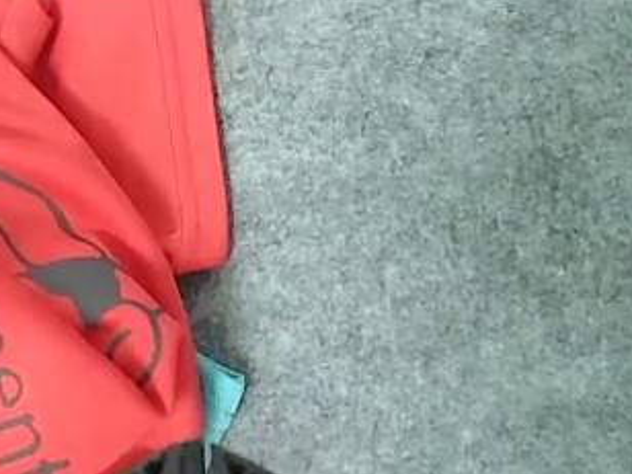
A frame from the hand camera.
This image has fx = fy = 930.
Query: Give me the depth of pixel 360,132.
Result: 27.9 cm
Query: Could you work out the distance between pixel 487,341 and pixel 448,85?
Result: 7.6 cm
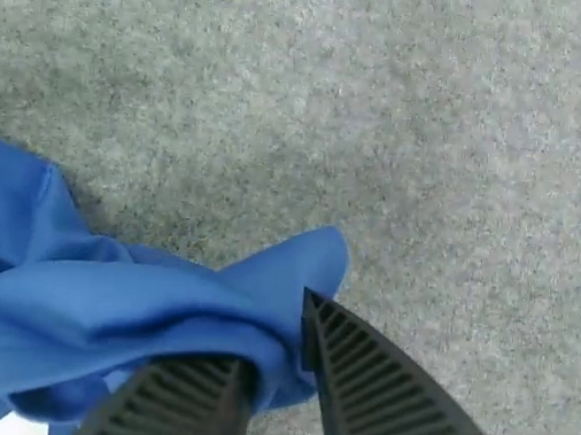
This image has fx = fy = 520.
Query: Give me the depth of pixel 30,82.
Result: 23.7 cm
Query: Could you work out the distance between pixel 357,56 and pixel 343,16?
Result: 2.4 cm
